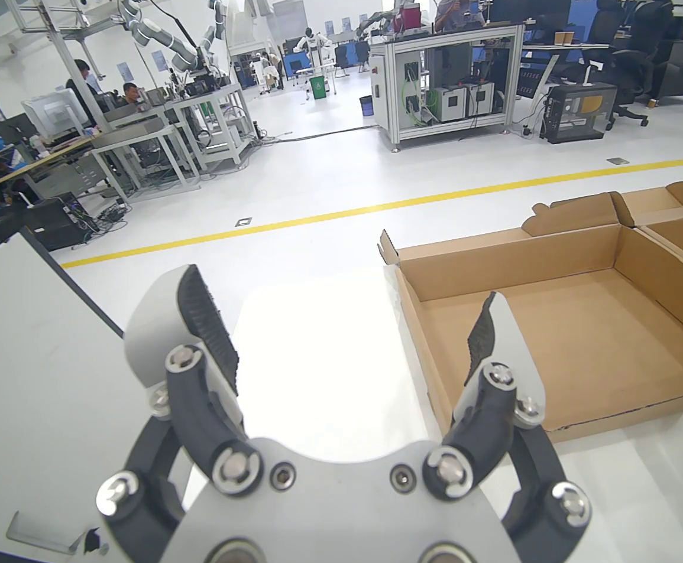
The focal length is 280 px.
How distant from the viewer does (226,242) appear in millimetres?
2112

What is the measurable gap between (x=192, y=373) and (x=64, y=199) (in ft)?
11.572

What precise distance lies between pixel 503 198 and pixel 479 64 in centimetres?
236.6

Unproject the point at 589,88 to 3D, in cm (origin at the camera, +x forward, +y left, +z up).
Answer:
(232.9, -222.3, 173.5)

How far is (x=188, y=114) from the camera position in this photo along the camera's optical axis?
322.9cm

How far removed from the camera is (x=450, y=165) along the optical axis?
2.414 metres

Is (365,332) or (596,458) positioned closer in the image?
(596,458)

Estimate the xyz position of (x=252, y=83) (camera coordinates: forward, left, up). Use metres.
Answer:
(6.043, 1.968, 4.360)

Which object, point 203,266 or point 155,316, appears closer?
point 155,316

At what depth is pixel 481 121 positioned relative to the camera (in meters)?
2.796

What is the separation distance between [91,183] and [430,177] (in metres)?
3.888

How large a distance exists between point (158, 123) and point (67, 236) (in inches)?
60.05

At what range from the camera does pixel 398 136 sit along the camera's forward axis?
286.2cm

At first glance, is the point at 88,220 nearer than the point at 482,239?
No

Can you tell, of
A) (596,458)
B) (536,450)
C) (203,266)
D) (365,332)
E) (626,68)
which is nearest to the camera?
(536,450)

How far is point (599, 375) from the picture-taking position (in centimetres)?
27.9

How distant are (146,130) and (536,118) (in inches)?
158.54

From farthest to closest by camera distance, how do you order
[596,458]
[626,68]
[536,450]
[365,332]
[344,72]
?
[344,72] → [626,68] → [365,332] → [596,458] → [536,450]

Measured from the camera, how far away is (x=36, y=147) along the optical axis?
2.620 m

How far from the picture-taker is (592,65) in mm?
2741

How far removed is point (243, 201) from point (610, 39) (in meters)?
4.196

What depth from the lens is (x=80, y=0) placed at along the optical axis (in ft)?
8.952

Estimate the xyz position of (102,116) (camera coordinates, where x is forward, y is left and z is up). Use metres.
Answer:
(3.073, 2.778, 1.911)
